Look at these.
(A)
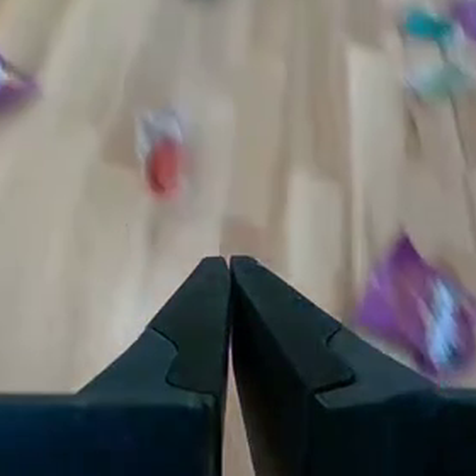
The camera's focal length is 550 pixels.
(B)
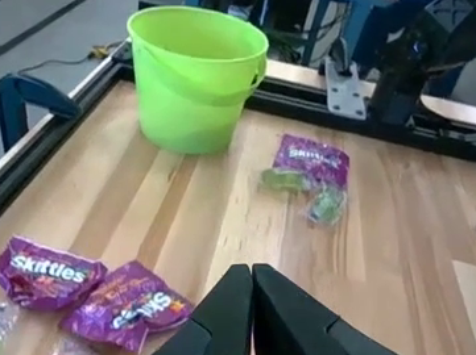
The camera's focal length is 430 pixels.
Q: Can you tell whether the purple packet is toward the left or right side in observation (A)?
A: right
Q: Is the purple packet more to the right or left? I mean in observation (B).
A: left
